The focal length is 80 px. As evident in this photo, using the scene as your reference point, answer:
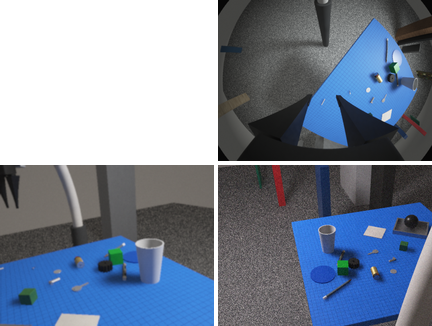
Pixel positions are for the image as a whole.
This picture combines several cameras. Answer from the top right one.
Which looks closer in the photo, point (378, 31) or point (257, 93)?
point (378, 31)

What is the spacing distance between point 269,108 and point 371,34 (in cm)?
209.5

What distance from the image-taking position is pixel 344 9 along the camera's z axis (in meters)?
0.994

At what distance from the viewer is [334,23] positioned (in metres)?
1.065

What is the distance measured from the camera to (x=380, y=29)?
281 millimetres

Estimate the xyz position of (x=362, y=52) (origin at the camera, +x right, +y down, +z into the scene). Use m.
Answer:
(0.173, -0.130, 0.312)

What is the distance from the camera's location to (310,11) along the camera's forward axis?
102.1cm

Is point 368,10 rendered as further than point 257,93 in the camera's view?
No

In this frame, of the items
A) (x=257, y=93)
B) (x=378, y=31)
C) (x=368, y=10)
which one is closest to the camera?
(x=378, y=31)

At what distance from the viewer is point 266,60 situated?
1210 mm

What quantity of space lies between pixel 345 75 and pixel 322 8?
1.199ft

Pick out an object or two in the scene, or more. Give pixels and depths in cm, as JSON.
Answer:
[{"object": "block", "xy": [394, 68], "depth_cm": 27.6}, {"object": "hex key", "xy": [371, 100], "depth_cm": 34.6}, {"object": "pencil", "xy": [387, 50], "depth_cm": 29.4}, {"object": "coin", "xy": [368, 90], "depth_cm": 34.2}, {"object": "battery", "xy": [378, 77], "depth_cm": 30.6}, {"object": "gear", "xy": [390, 78], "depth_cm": 30.6}]

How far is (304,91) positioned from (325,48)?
30.98 inches

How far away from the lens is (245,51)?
46.04 inches

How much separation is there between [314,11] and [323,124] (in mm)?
1652

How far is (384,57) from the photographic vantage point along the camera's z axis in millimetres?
310

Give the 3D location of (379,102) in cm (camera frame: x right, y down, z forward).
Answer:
(31.6, 12.6, 35.6)

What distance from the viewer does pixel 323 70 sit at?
1223 mm
